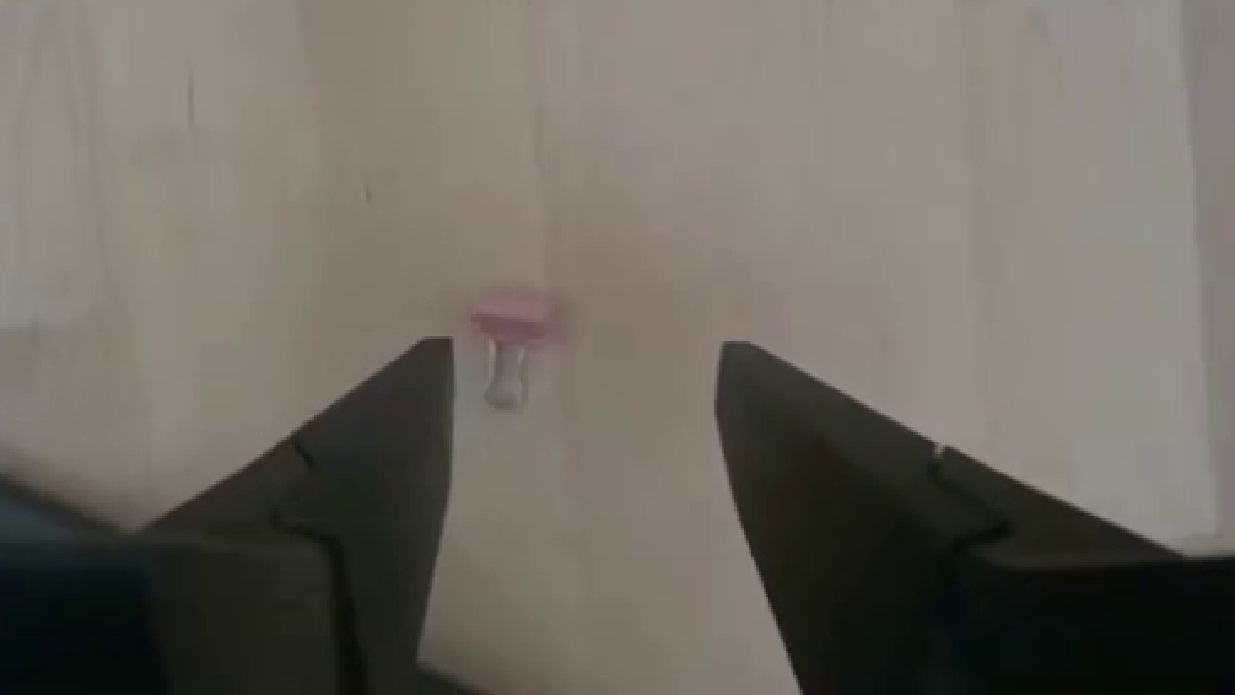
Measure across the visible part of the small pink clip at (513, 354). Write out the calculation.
Real size ≈ 2.6 cm
Edges: (513, 291), (513, 408)
Size in pixels = 408 − 291 = 117 px
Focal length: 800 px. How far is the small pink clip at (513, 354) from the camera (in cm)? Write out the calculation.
Depth = focal length × real size / size in pixels = 800 × 2.6 / 117 = 17.8 cm
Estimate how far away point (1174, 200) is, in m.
0.17
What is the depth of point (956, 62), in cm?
16.9
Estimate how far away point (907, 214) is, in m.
0.17
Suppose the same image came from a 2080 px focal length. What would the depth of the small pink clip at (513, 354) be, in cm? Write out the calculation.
Depth = focal length × real size / size in pixels = 2080 × 2.6 / 117 = 46.2 cm
